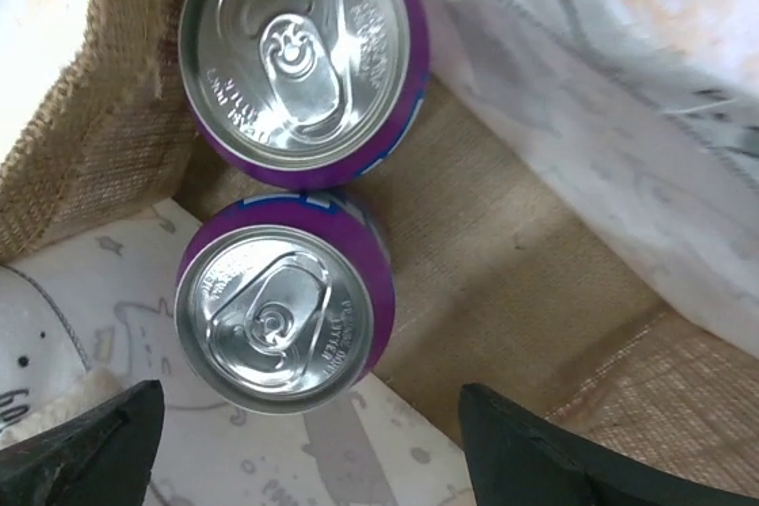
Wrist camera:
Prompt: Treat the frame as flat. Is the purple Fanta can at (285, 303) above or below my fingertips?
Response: Above

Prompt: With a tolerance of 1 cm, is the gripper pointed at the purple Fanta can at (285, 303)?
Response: Nope

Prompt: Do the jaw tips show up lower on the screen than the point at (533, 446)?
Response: Nope

